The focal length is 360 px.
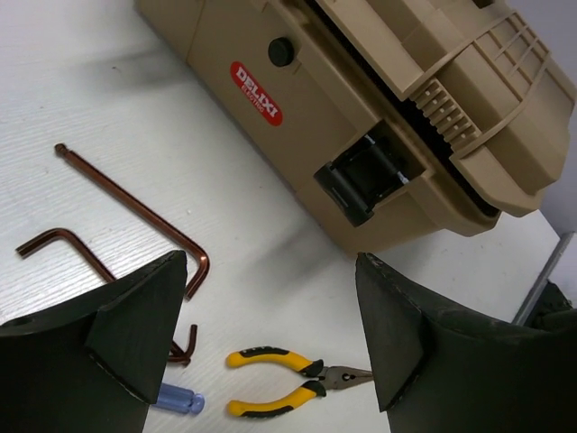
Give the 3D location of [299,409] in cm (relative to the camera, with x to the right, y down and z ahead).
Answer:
(1.7, 17.4, 32.5)

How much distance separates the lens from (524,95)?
0.25 meters

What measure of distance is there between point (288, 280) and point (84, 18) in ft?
1.18

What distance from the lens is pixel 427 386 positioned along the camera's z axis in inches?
2.95

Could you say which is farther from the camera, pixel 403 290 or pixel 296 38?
pixel 296 38

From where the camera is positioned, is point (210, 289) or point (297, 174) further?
point (297, 174)

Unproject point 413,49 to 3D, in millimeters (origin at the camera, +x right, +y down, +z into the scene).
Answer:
(90, -117, 240)

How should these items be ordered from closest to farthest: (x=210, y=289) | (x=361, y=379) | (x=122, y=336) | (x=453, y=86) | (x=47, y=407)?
(x=47, y=407) < (x=122, y=336) < (x=453, y=86) < (x=210, y=289) < (x=361, y=379)

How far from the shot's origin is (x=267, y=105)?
35.1 cm

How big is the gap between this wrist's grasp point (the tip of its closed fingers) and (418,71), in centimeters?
17.9

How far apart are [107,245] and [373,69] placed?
0.26 m

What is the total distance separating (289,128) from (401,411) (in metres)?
0.29

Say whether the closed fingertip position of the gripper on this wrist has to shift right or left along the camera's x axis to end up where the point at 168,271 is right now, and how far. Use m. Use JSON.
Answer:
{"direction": "left", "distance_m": 0.036}

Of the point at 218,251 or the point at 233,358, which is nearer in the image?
the point at 233,358

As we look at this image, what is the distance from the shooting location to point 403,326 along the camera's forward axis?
0.09 meters

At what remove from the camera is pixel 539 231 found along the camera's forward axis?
2.103ft

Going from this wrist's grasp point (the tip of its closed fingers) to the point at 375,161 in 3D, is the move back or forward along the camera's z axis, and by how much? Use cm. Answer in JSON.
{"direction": "forward", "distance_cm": 11.2}

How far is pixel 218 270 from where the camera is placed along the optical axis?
0.34 meters

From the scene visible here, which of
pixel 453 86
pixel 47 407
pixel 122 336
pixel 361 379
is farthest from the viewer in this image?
pixel 361 379

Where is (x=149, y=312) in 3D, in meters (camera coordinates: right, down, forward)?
(-0.042, 0.029, 0.110)

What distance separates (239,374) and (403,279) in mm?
249

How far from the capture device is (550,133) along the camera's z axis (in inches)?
9.70

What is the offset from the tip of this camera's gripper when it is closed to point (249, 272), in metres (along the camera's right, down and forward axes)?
(-0.027, 0.036, 0.205)

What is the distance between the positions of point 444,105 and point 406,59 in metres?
0.04

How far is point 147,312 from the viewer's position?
109 mm

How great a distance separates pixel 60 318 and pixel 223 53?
335 millimetres

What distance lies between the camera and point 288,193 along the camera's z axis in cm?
41.3
